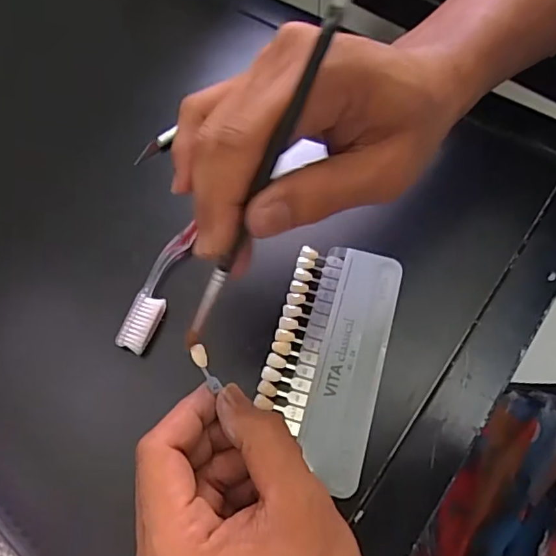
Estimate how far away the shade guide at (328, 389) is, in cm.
31.7
